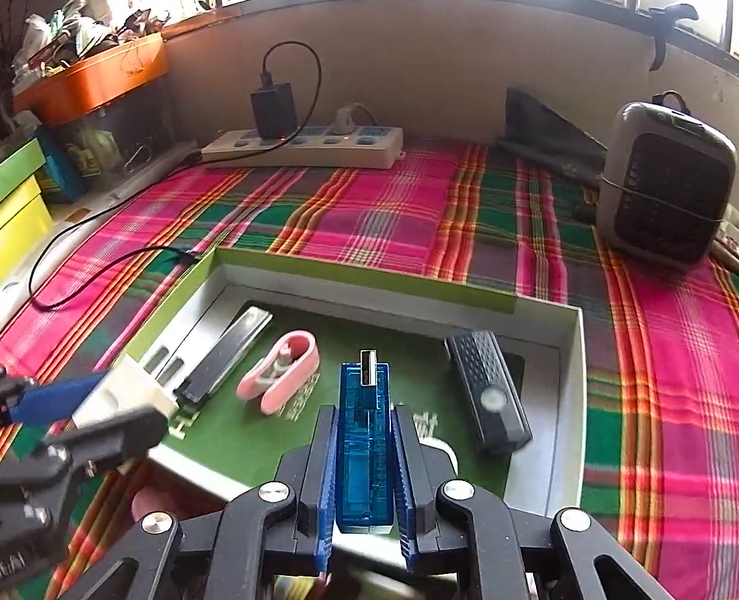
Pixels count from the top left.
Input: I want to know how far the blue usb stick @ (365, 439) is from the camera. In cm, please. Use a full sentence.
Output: The distance from the camera to the blue usb stick @ (365, 439) is 10.3 cm.
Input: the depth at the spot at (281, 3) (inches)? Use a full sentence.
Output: The distance between the lens and the spot at (281, 3) is 15.3 in.
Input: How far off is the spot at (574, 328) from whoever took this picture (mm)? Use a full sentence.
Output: Measured from the camera, the spot at (574, 328) is 186 mm away.
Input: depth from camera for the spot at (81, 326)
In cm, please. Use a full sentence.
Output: In this image, the depth of the spot at (81, 326) is roughly 25.9 cm.
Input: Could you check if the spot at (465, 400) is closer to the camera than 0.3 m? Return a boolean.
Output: true
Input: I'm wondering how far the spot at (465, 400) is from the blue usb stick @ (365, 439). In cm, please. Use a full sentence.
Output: The real-world distance between the blue usb stick @ (365, 439) and the spot at (465, 400) is approximately 8.7 cm.
